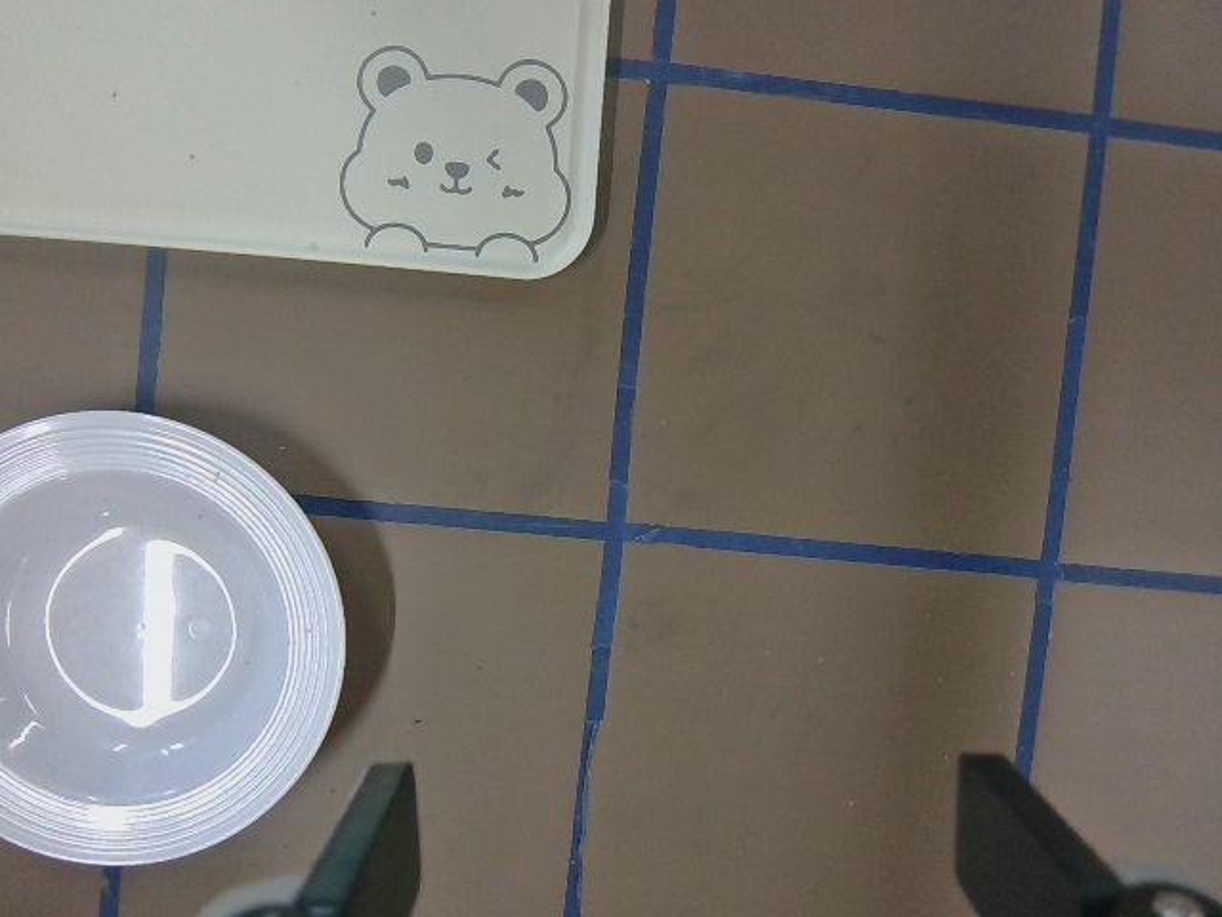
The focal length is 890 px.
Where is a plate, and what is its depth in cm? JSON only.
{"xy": [172, 639], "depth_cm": 45.7}
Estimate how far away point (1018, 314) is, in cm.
47.5
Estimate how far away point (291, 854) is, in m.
0.474
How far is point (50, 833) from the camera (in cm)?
43.8
